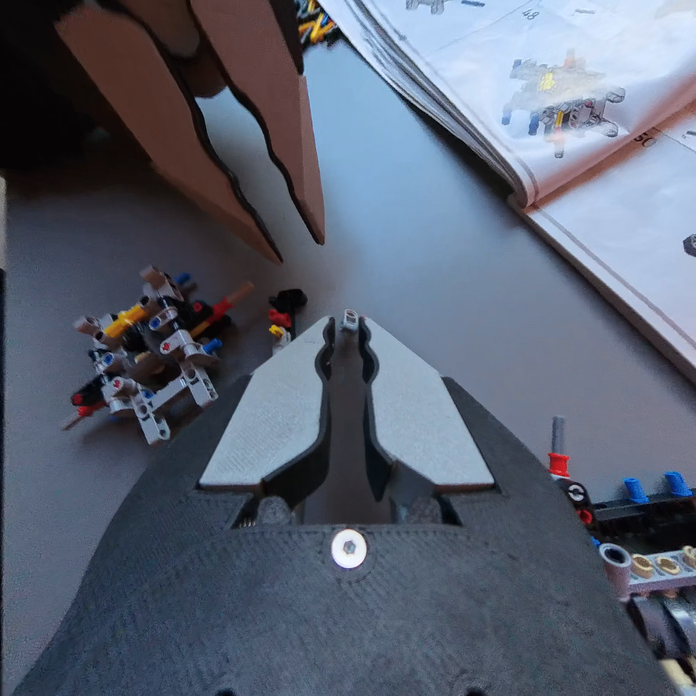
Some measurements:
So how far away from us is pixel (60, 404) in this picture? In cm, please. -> Roughly 18.2 centimetres from the viewpoint.
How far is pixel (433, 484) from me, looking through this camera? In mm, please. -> 64 millimetres or so.
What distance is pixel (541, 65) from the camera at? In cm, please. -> Pixel (541, 65) sits about 16.2 centimetres away.
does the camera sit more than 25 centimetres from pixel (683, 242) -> No.
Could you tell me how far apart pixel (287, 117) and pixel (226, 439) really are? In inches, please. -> Somewhere around 4.8 inches.
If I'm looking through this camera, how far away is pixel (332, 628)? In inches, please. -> Its depth is about 1.6 inches.
